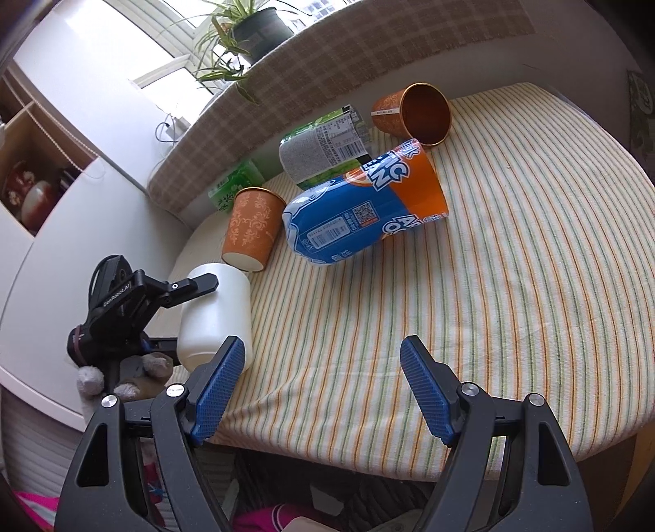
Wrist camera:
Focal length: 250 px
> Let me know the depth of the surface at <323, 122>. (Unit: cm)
24cm
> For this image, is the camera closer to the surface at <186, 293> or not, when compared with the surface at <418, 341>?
No
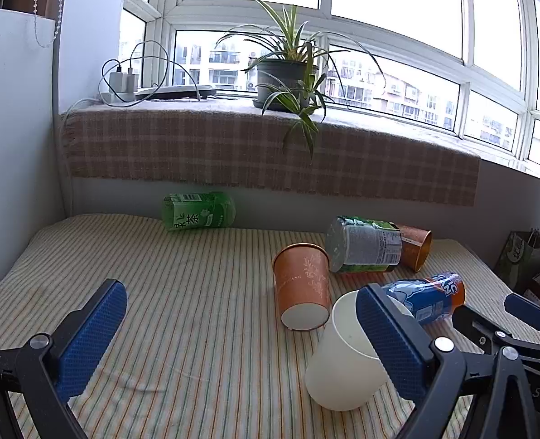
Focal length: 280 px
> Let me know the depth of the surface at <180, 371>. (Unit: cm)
22cm
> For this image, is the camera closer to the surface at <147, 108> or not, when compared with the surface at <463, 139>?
Yes
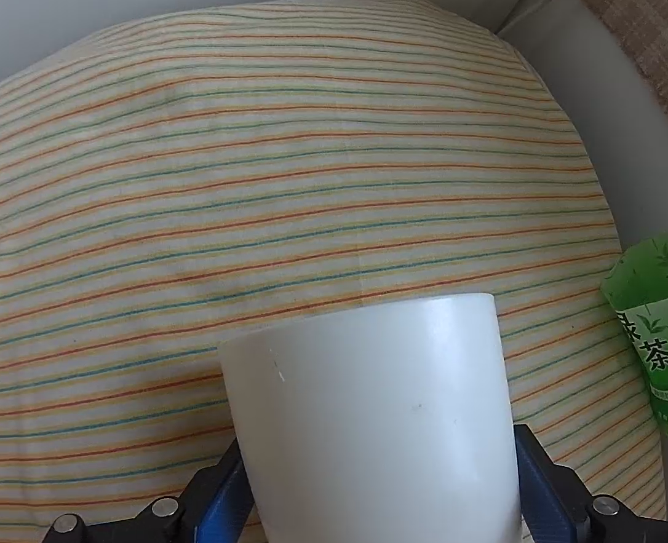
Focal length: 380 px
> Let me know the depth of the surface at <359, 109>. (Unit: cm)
17cm
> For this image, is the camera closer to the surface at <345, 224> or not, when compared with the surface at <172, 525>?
No
